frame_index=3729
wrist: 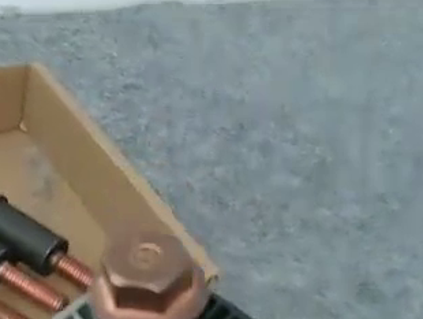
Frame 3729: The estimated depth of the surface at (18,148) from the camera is 13 in.
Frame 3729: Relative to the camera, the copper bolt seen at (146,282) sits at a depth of 4 in.
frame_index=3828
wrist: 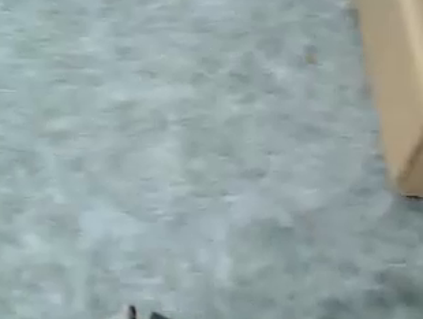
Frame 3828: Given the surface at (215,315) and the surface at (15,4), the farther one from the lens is the surface at (15,4).
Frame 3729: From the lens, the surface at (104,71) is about 16 in away.
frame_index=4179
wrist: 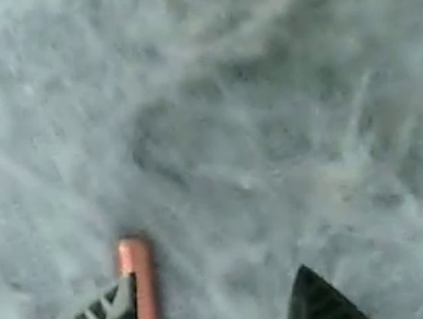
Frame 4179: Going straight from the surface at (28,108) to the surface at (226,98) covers 2 in.
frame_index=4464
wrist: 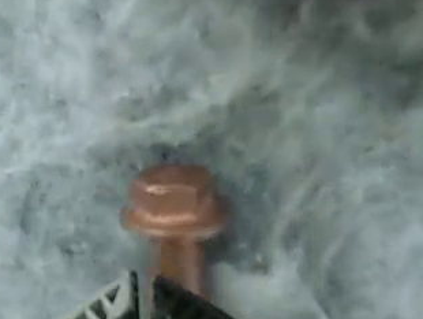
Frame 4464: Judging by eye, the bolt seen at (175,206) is 5 in from the camera.
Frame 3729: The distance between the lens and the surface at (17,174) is 12 in.
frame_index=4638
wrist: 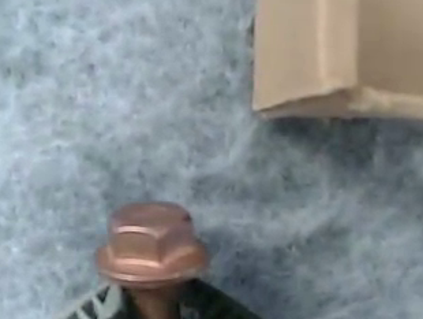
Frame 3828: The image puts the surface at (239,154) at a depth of 8 in.
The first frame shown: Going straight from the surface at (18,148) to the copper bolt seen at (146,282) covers 9 in.
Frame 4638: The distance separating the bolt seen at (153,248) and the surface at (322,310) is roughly 2 in.
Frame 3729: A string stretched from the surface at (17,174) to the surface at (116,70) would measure 5 in.
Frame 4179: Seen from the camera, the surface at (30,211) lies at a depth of 6 in.
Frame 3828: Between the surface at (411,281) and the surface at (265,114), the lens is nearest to the surface at (411,281).
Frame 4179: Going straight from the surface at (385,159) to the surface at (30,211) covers 3 in.
